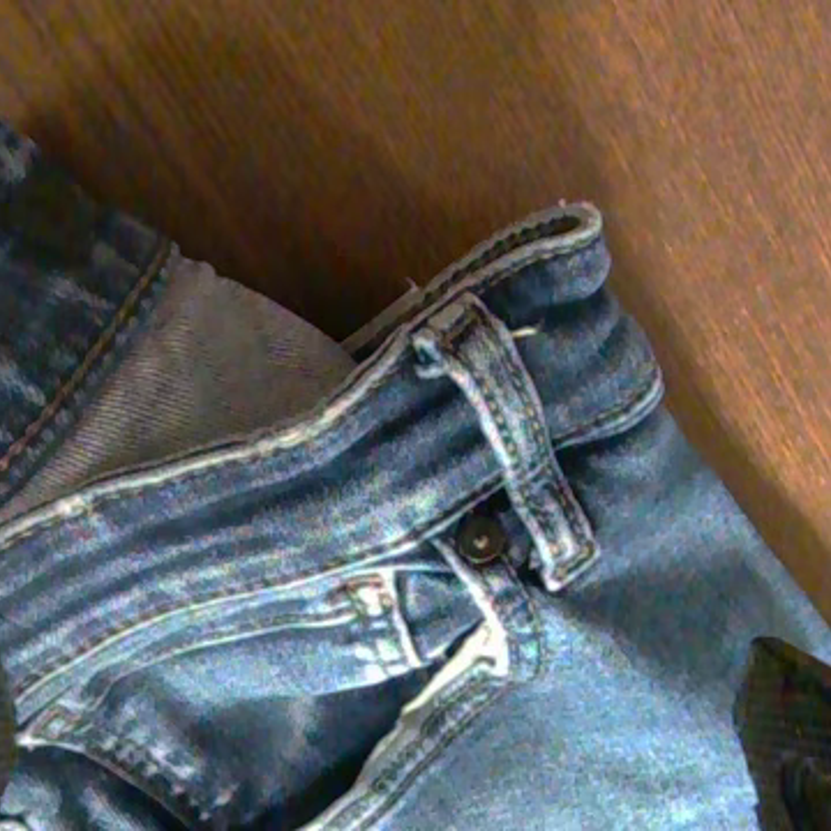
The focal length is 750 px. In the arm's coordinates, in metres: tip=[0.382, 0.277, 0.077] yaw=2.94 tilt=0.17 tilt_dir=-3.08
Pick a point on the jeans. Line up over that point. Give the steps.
Jeans: pixel (370, 580)
Where the gripper would land: (337, 511)
Error right in the picture ≈ 0.007 m
Error up in the picture ≈ -0.017 m
Picture right, in the arm's axes = (cos(yaw), sin(yaw)) = (cos(2.94), sin(2.94)) = (-0.980, 0.200)
Picture up, in the arm's axes = (-sin(yaw), cos(yaw)) = (-0.200, -0.980)
Move = error right × picture right + error up × picture up = 0.007 × (-0.980, 0.200) + (-0.017) × (-0.200, -0.980) = (-0.003, 0.018) m
Target = tip + move = (0.382, 0.277) + (-0.003, 0.018) = (0.379, 0.295) m
Length of the move = √((-0.003)² + 0.018²) = 0.018 m
Lined up before the move (within 0.02 m)? 0.018 < 0.02, so yes
